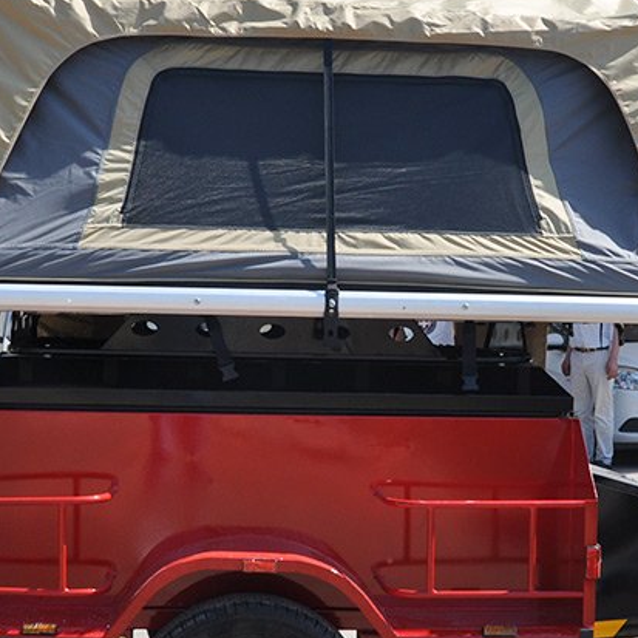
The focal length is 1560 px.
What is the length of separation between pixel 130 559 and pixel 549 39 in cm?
225

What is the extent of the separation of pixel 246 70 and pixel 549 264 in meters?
1.21

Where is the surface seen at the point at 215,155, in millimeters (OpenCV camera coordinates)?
(-345, -547, 5237)

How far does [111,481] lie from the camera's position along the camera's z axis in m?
5.19

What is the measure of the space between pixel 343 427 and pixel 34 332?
151 cm

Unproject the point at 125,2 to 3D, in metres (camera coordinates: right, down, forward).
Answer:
(-0.64, -1.05, 5.23)

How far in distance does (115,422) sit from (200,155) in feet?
3.05

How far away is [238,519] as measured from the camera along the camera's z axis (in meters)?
5.20

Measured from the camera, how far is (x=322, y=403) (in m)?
5.21

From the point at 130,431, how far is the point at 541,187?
5.24ft

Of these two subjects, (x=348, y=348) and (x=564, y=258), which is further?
(x=348, y=348)

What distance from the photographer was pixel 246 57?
5267 millimetres

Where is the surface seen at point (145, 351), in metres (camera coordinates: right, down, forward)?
(-0.67, 0.13, 6.11)

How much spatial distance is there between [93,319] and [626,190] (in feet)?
7.22

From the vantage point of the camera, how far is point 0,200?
5112 millimetres

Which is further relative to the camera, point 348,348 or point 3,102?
point 348,348

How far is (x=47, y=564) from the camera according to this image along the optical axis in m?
5.27

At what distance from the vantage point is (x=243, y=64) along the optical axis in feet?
17.3

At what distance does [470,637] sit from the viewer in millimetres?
5204

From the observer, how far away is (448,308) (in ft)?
16.4
